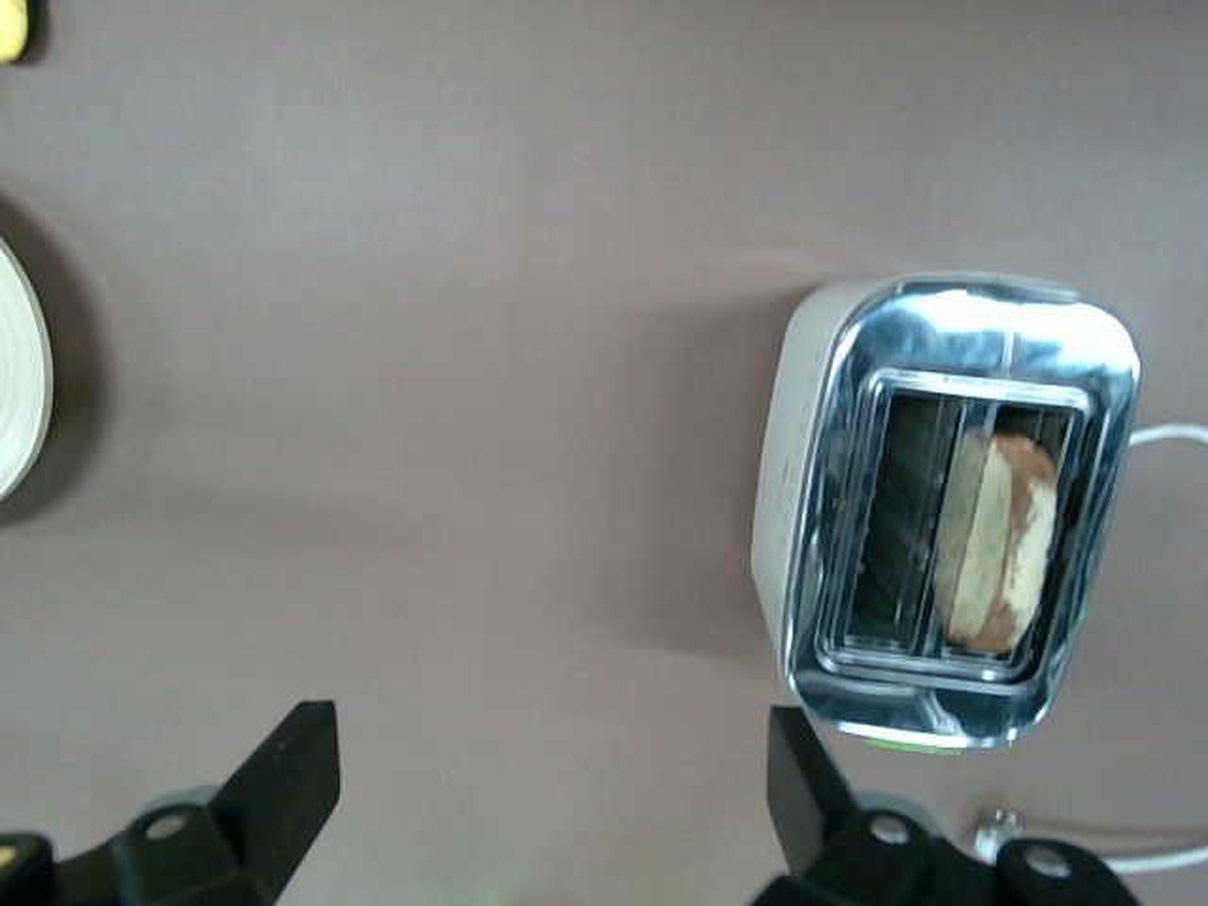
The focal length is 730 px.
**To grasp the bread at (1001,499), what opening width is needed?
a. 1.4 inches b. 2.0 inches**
b

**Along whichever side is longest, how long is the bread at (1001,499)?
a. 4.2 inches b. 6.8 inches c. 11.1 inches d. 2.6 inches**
a

